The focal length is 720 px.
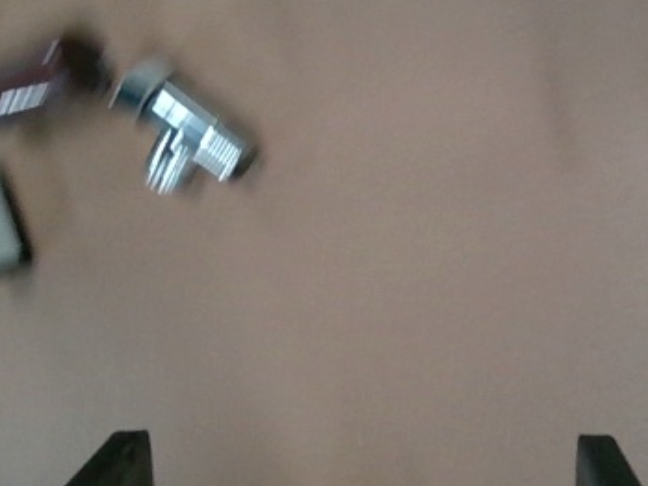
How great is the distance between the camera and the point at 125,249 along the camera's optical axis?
342 millimetres

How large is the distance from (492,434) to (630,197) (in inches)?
4.32

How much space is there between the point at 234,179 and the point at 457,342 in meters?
0.11

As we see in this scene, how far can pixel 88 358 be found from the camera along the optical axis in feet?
1.22

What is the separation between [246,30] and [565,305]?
16.3 cm

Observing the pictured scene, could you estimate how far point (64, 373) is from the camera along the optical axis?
0.38 meters

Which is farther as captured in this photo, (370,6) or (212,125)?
(212,125)

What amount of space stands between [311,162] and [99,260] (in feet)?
0.41

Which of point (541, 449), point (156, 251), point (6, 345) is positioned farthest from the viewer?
point (6, 345)

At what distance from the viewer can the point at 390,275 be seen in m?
0.29

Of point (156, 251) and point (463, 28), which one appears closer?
point (463, 28)

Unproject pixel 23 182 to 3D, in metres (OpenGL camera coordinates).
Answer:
(-0.142, 0.029, -0.360)

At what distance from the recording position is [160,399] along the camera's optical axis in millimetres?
357

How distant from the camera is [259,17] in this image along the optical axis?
28.2 cm

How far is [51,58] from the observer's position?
303mm

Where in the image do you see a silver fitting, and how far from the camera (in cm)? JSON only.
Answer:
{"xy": [190, 134], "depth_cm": 29.1}

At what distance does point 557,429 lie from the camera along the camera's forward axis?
271 millimetres

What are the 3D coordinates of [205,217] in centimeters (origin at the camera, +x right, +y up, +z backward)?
(-5.0, 1.1, -31.8)
